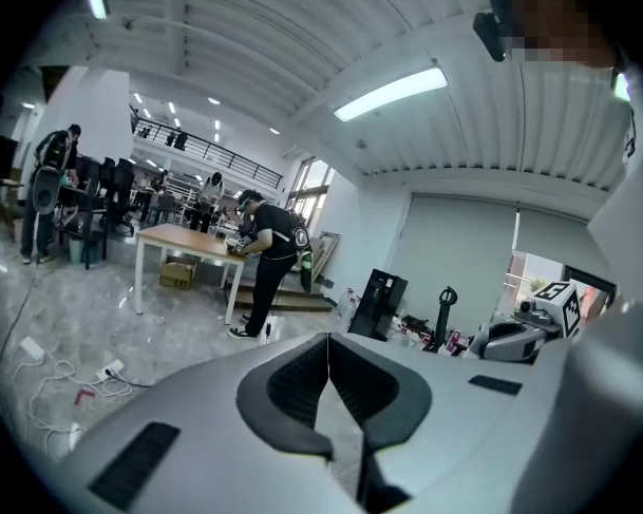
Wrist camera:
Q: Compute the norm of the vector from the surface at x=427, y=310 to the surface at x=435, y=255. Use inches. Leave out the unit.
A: 35.0
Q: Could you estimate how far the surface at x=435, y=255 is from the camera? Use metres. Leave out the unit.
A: 2.236
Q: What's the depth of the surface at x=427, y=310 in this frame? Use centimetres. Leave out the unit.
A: 214.2
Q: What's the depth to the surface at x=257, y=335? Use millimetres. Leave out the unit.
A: 1500
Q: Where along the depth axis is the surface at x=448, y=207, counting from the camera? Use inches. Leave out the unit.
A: 86.2
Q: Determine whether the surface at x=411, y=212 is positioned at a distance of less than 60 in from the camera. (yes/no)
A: No.
